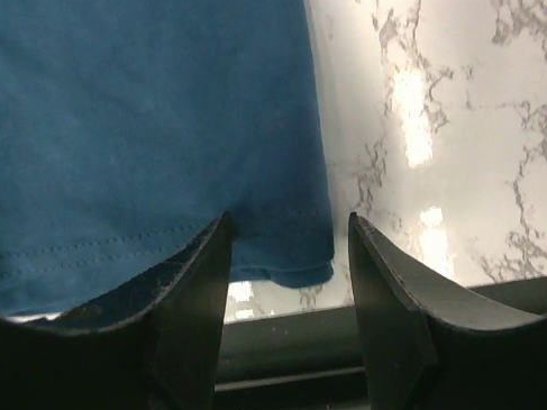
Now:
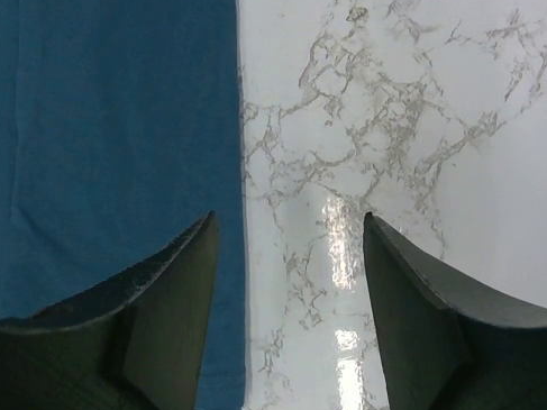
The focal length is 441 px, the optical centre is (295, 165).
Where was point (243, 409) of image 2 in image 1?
[334, 261]
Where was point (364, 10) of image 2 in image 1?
out of view
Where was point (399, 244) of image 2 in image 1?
on the gripper
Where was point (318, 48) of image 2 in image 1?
out of view
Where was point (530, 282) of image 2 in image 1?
out of view
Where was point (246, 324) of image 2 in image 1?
[324, 139]
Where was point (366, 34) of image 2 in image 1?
out of view
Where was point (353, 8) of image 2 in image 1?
out of view
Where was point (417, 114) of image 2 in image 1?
out of view
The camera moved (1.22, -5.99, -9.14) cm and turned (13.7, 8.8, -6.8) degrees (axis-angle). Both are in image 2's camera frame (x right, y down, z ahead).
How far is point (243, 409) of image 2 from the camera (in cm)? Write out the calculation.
Match in image 1: (334, 261)
Lens distortion: small
Corrected for the turn = (334, 261) rotated by (-13.7, -8.8, 6.8) degrees = (247, 380)
Parallax in y = 380 - 409 = -29 px
Pixels from centre = 380 - 165 = 215 px
Depth = (focal length * move down - pixels from centre * move ahead) / parallax = (441 * (-5.99) - 215 * (-9.14)) / (-29) = (-2641.59 - (-1965.1)) / (-29) = -676.49 / (-29) = 23.3 cm
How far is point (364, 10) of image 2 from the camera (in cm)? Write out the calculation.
Match in image 1: out of view, so can't triangulate
Depth by eye ≈ 24.9 cm
